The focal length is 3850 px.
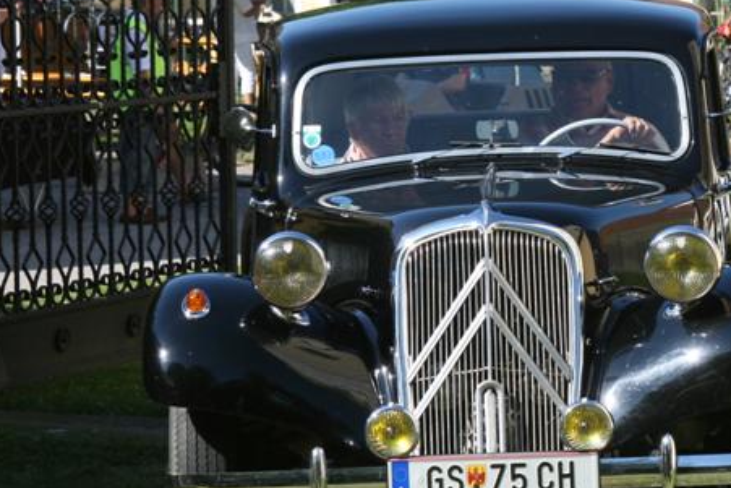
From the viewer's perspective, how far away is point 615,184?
1161cm

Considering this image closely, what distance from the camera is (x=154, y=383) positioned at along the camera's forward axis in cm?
1077

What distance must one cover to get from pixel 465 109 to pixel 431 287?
5.82 feet

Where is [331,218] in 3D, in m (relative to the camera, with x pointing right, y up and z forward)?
(-0.10, 0.08, 11.45)

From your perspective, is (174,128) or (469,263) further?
(174,128)

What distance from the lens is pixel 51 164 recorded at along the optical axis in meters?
16.6

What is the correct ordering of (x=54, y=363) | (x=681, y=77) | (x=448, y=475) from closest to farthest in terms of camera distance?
(x=448, y=475) < (x=681, y=77) < (x=54, y=363)

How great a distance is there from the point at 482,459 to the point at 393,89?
2.52 m

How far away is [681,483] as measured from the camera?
33.3 ft

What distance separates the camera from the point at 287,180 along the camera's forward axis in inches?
478

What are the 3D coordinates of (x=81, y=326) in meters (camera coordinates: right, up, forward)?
(-1.25, -0.36, 17.04)

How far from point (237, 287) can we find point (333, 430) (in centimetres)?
79

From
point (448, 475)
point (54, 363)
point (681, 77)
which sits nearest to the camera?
point (448, 475)

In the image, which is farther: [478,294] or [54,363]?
[54,363]

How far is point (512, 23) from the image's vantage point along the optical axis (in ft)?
41.1

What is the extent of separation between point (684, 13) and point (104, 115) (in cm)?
484

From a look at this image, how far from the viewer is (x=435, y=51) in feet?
40.7

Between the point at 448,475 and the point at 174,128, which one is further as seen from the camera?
the point at 174,128

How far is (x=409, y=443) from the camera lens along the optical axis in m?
10.4

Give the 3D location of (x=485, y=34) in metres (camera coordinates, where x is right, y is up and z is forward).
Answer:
(0.39, 0.68, 12.44)

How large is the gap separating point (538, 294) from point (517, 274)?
0.08 m

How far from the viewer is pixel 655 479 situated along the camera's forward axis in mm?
10139

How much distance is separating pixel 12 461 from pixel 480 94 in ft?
9.58
